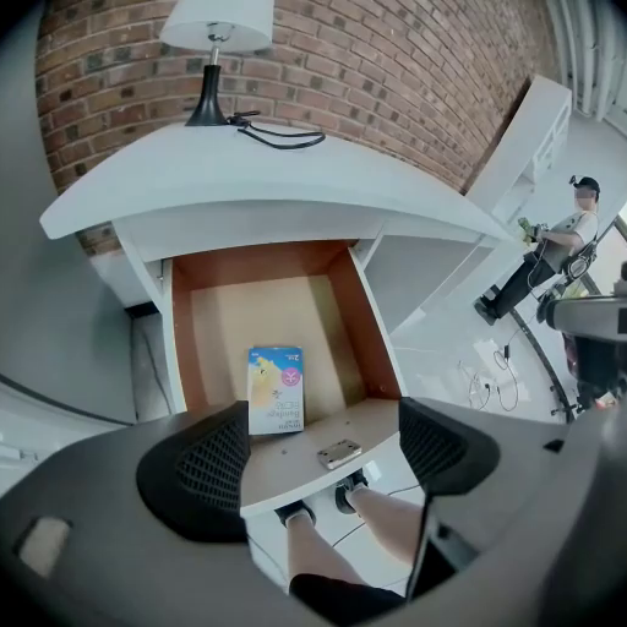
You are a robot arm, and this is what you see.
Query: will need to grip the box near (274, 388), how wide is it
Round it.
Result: I'd say 3 inches.
